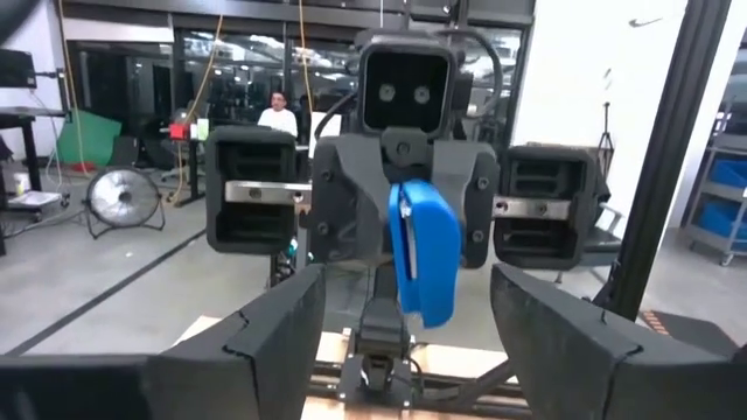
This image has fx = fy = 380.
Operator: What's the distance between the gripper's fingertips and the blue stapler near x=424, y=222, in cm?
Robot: About 2.3 centimetres.
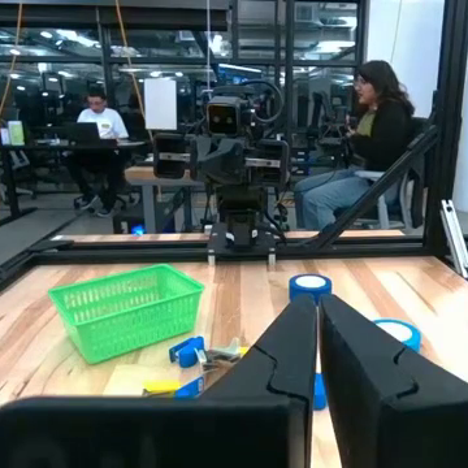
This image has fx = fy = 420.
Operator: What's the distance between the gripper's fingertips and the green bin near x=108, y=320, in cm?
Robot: About 37.9 centimetres.
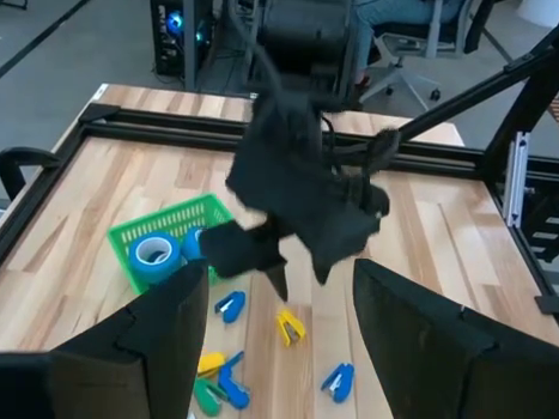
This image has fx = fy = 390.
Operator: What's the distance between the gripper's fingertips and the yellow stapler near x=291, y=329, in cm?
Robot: About 37.1 centimetres.
